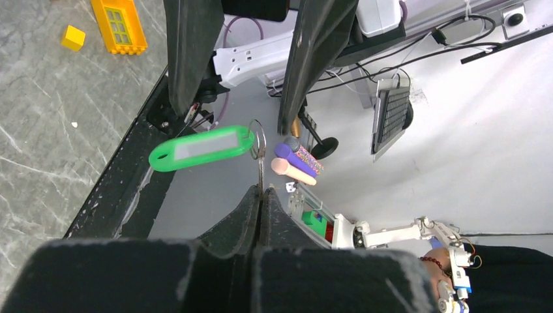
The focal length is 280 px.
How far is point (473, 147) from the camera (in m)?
1.23
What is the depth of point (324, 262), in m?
0.03
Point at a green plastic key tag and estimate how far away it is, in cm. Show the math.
Location: (192, 150)
Opposite edges: (198, 133), (205, 163)
Size in pixels = √((205 − 198)² + (163 − 133)²) = 31 px
Actual size ≈ 1.5 cm
Depth = focal length × actual size / size in pixels = 280 × 1.5 / 31 = 13.5 cm
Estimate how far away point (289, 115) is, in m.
0.13
